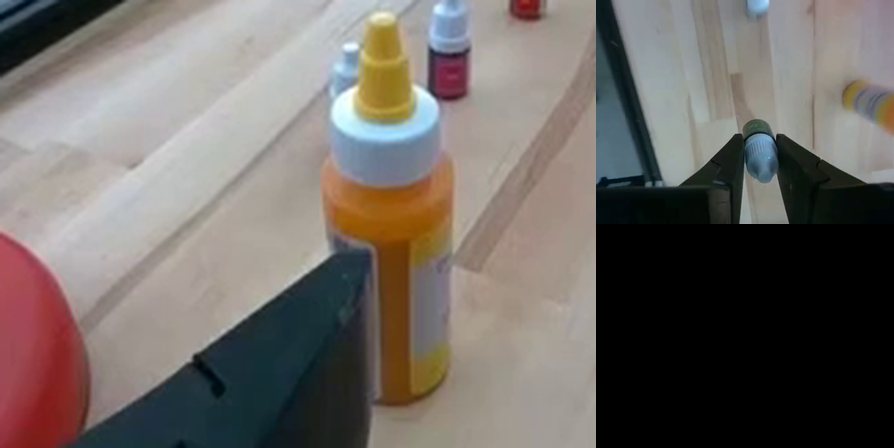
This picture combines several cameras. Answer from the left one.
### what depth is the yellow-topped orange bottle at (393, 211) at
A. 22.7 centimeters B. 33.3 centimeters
A. 22.7 centimeters

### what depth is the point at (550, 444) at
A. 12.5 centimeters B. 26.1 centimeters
B. 26.1 centimeters

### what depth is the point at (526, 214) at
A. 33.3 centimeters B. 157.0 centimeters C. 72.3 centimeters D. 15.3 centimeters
A. 33.3 centimeters

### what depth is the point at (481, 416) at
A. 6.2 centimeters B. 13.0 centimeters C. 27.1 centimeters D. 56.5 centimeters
C. 27.1 centimeters

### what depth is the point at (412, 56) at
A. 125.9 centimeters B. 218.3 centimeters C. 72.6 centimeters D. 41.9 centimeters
D. 41.9 centimeters

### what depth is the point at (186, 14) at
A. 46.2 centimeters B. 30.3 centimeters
A. 46.2 centimeters

